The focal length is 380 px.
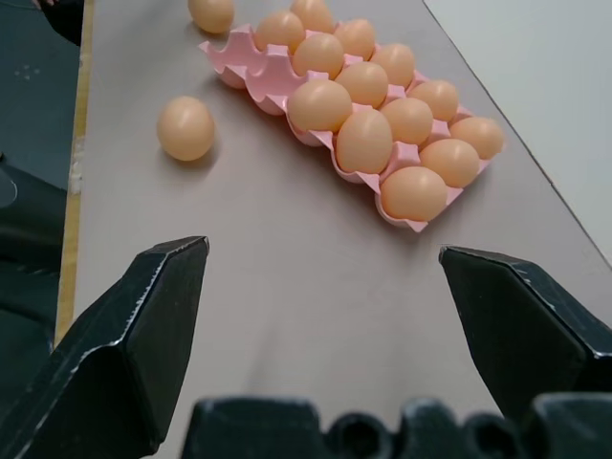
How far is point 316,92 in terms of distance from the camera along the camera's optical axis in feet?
0.855

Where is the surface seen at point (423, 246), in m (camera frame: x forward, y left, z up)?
(0.265, -0.086, -0.013)

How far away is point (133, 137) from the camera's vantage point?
0.272 m

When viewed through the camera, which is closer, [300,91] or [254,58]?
[300,91]

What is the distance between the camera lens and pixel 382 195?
10.07 inches

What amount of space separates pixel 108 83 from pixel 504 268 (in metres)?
0.320

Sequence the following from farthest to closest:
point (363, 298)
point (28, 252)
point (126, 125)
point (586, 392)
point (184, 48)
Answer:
point (28, 252) → point (184, 48) → point (126, 125) → point (363, 298) → point (586, 392)

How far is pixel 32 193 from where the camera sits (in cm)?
40.3

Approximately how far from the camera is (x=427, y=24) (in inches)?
17.70

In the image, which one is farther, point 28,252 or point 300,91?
point 28,252

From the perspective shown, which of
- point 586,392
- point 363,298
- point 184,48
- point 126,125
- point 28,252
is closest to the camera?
point 586,392

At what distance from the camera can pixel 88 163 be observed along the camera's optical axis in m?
0.254

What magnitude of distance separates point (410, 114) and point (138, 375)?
26.1 centimetres

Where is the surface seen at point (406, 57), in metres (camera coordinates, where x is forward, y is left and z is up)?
(0.319, -0.090, 0.144)

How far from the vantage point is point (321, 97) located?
25.9 centimetres

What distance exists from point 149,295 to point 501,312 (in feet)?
0.222

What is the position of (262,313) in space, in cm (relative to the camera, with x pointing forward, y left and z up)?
(21.8, 2.2, -4.9)

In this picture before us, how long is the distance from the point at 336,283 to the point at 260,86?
17.3 cm

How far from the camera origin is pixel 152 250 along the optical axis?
79 millimetres

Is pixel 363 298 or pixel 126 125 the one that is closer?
pixel 363 298

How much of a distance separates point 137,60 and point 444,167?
266mm

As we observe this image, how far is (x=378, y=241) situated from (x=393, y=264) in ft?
0.064

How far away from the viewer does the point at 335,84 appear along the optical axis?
0.268 meters
